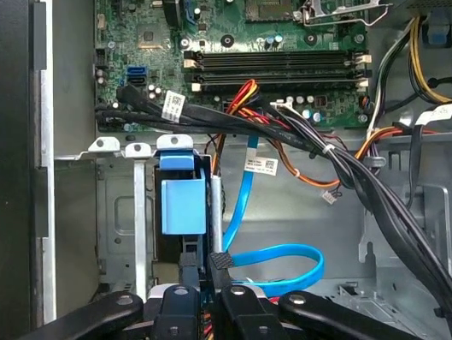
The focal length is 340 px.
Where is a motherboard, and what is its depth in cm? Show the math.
Pixel: (197, 6)
Endpoints: (96, 28), (365, 28)
Span in the image = 365 − 96 = 269 px
Physical span ≈ 24.3 cm
Distance from the camera = focal length × physical span ÷ span in the image = 340 × 24.3 ÷ 269 = 30.7 cm
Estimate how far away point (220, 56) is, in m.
0.300
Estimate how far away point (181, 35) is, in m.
0.308
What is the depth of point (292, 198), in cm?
31.6
